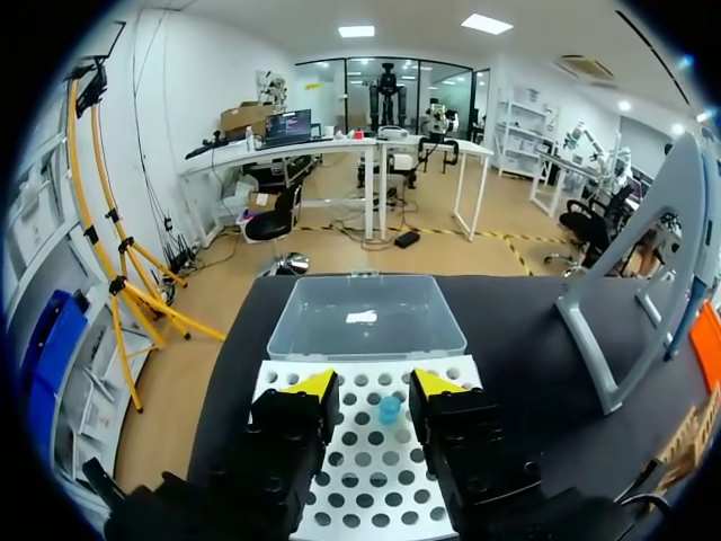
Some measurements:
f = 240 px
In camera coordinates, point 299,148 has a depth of 127.4 centimeters.
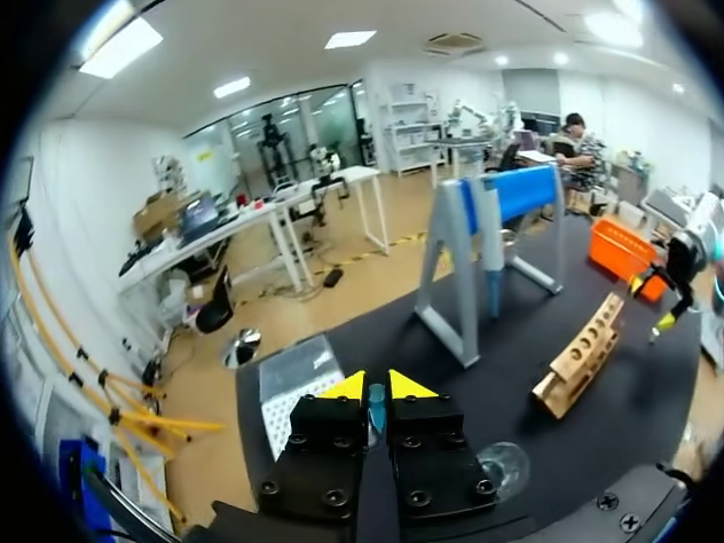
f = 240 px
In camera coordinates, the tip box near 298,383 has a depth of 32.6 centimeters.
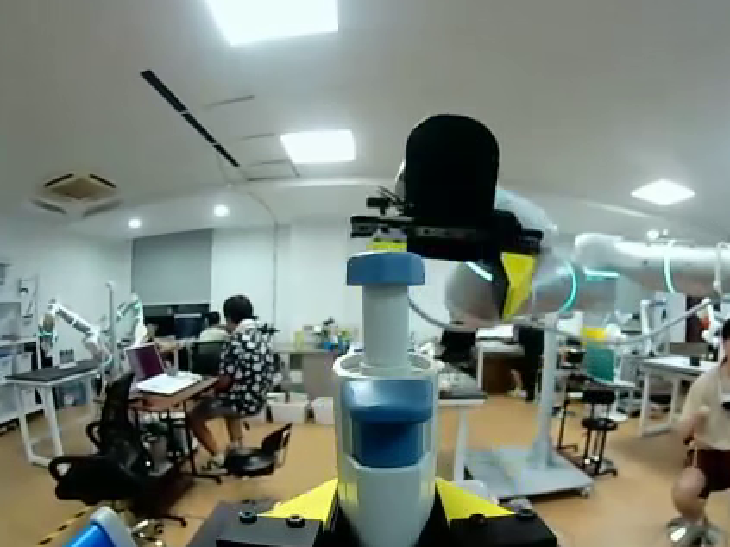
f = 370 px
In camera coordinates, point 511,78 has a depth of 197.3 centimeters.
